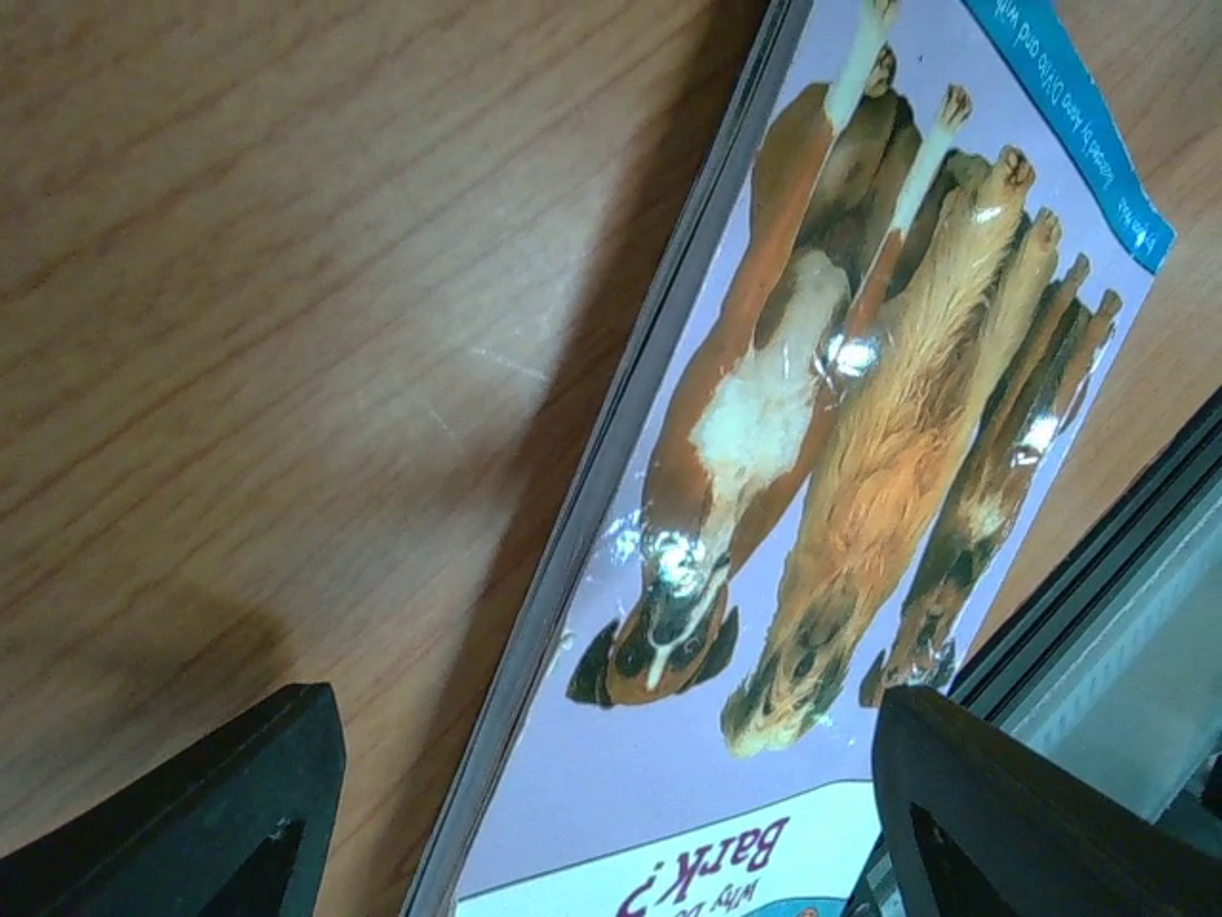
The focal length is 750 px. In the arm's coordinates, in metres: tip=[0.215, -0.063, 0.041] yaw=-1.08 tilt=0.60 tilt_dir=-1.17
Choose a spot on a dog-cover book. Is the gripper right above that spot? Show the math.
Dog-cover book: pixel (823, 480)
Going straight down, the gripper lands at: (530, 641)
Error right in the image ≈ 0.060 m
Error up in the image ≈ 0.010 m
Image right, in the arm's axes = (cos(yaw), sin(yaw)) = (cos(-1.08), sin(-1.08)) = (0.471, -0.882)
Image up, in the arm's axes = (-sin(yaw), cos(yaw)) = (0.882, 0.471)
Move = error right × image right + error up × image up = 0.060 × (0.471, -0.882) + 0.010 × (0.882, 0.471) = (0.037, -0.048) m
New position = tip + move = (0.215, -0.063) + (0.037, -0.048) = (0.252, -0.111) m
Length of the move = √(0.037² + (-0.048)²) = 0.061 m
Lined up (within 0.02 m)? 0.061 ≥ 0.02, so no
